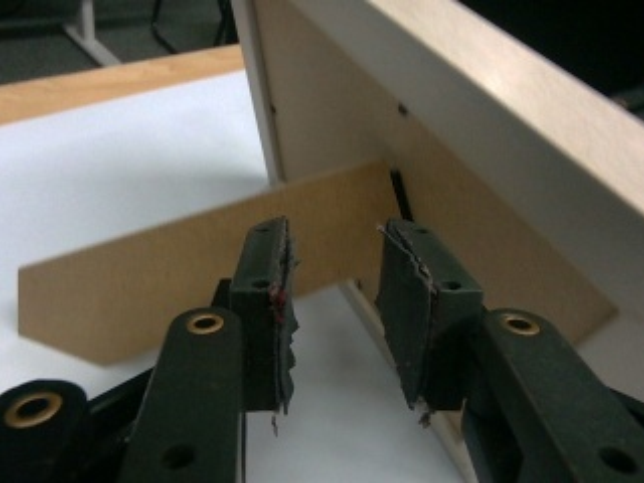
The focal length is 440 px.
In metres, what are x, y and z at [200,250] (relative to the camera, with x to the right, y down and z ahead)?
(-0.052, 0.004, 0.182)

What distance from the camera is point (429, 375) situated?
8.1 centimetres

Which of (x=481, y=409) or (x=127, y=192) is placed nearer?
(x=481, y=409)

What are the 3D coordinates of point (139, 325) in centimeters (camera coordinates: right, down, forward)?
(-8.7, 4.0, 20.2)

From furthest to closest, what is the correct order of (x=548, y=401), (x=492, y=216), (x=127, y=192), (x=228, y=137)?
(x=228, y=137) > (x=127, y=192) > (x=492, y=216) > (x=548, y=401)

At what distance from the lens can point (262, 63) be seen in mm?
248

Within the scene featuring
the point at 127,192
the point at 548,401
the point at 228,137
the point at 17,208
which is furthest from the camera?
the point at 228,137

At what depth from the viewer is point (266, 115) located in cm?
27.6

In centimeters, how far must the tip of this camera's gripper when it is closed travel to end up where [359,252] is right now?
6.6

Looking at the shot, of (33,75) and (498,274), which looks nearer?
(498,274)

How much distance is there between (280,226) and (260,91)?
18.6cm

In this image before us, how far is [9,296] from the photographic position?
221 millimetres

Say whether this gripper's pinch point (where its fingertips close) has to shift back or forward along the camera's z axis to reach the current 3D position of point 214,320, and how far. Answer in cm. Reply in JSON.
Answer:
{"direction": "back", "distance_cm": 4.1}

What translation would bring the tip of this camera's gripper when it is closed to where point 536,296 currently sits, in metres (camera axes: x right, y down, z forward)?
(0.056, 0.013, 0.013)

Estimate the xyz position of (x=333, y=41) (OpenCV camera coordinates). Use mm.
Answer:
(4, -74, 163)

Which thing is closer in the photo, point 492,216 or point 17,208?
point 492,216

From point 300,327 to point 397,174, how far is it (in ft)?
0.440

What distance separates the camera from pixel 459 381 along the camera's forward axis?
8.1 centimetres

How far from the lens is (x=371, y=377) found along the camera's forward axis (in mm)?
256

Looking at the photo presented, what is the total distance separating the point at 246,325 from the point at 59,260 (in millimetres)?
154

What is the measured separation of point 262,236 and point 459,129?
0.058 m

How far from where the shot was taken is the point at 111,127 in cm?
34.3

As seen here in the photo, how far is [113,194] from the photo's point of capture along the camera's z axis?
0.294 metres

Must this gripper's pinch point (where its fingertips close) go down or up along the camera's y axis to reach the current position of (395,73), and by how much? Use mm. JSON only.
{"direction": "up", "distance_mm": 51}

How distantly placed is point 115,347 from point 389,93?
0.560 feet

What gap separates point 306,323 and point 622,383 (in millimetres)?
191

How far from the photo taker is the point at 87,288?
0.194 meters
